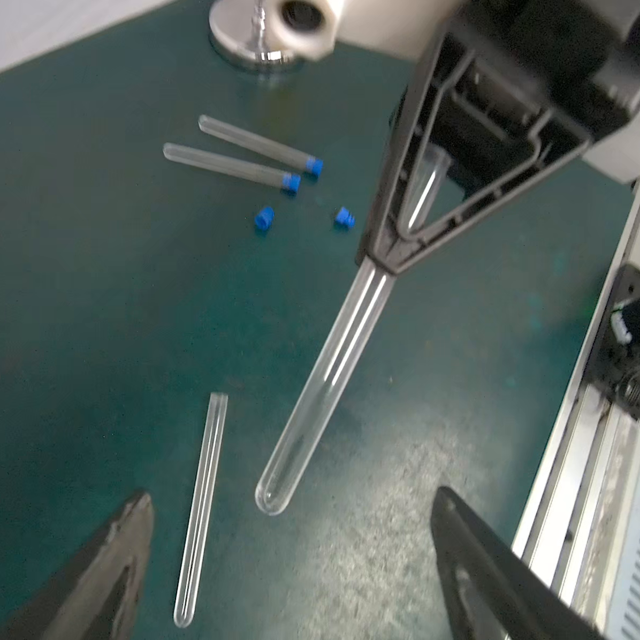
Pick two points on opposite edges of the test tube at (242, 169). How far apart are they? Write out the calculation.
Actual size ≈ 16.6 cm
Opposite edges: (163, 149), (299, 184)
Size in pixels = sqrt((299 - 163)^2 + (184 - 149)^2) = 140 px
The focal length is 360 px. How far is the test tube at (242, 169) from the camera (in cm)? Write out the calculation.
Depth = focal length * actual size / size in pixels = 360 * 16.6 / 140 = 42.7 cm
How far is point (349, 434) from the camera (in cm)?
32.9
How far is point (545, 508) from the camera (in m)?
0.333
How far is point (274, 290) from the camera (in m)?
0.377
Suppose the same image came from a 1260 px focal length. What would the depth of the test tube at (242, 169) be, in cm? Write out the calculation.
Depth = focal length * actual size / size in pixels = 1260 * 16.6 / 140 = 149.4 cm
